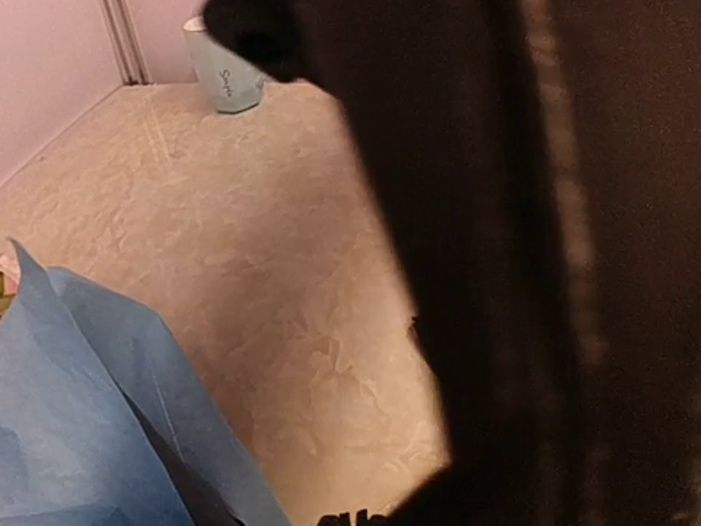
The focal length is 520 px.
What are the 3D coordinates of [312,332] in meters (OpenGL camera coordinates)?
(-0.024, -0.045, -0.328)

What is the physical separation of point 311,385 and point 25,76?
1.942 ft

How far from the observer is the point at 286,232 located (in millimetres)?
404

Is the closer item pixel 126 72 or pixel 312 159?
pixel 312 159

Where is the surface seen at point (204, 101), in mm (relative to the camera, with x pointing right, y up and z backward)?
(-184, 206, -614)

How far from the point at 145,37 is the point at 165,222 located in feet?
1.549

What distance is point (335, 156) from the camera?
47.8 centimetres

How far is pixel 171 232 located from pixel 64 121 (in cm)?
39.7

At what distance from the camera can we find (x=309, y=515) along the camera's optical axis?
0.240m

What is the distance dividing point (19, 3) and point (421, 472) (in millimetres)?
715

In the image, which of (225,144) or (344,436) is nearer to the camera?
(344,436)

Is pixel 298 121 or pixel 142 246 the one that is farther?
pixel 298 121

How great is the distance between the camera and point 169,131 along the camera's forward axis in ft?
1.845

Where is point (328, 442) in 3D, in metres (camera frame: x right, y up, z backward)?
(-0.012, -0.098, -0.269)

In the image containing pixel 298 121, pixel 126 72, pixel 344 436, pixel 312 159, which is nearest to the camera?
pixel 344 436

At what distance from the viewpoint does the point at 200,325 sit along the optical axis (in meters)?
0.340

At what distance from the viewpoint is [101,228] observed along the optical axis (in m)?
0.441

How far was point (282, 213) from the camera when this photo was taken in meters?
0.424

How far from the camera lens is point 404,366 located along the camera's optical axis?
0.989ft

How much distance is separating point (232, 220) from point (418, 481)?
0.870ft

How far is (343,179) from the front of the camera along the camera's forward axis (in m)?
0.448

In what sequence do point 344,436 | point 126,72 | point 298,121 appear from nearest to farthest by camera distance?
point 344,436, point 298,121, point 126,72

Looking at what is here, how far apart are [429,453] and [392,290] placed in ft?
0.400
